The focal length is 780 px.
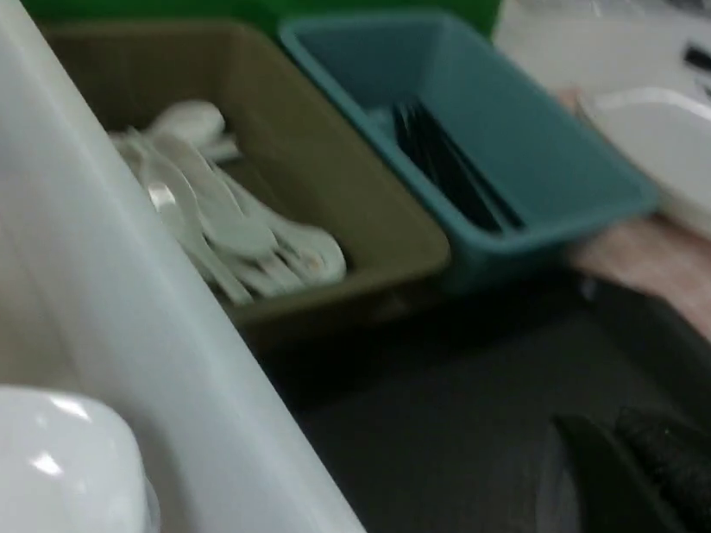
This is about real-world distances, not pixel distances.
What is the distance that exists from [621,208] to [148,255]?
17.33 inches

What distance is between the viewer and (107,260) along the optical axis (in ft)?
1.35

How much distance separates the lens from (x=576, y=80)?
1012mm

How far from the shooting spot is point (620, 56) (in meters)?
1.11

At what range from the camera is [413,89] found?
84.3cm

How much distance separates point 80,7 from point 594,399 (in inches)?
19.58

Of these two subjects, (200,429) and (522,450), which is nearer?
(200,429)

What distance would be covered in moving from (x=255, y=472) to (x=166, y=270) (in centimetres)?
10.5

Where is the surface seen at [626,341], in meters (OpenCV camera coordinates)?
(0.234, 0.065, 0.688)

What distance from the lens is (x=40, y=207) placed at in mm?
483

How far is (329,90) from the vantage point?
0.66 meters

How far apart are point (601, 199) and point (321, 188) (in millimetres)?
265

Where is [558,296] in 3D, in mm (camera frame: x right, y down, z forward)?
(181, 27, 707)

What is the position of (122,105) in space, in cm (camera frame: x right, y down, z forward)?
(-19.2, -13.3, 63.5)

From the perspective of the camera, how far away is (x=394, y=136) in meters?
0.81

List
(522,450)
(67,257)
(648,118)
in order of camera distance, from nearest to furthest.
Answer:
(67,257), (522,450), (648,118)

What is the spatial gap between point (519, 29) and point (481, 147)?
337mm

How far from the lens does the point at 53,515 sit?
0.36 metres

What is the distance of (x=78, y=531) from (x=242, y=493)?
84 millimetres

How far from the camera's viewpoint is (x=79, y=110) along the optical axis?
1.430ft

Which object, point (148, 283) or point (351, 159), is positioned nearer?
point (148, 283)

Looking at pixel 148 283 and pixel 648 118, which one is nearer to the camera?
pixel 148 283

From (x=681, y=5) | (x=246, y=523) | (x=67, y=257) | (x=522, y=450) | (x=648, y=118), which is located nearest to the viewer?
(x=246, y=523)
